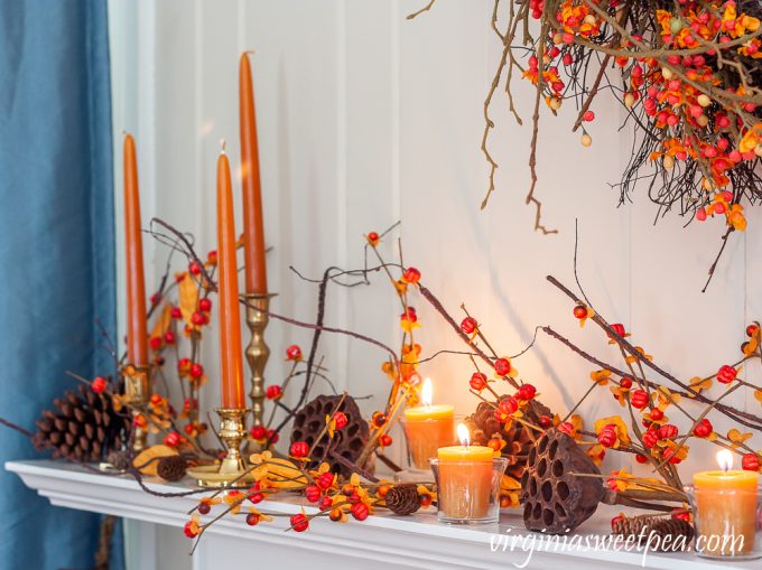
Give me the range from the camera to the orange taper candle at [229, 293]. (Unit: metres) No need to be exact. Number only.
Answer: 1.5
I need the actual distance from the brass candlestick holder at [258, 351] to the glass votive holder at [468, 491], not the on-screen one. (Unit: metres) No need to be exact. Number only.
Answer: 0.4
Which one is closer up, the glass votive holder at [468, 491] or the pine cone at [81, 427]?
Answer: glass votive holder
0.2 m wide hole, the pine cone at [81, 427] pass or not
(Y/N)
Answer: Y
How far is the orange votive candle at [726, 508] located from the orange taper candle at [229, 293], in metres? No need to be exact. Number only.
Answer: 0.5
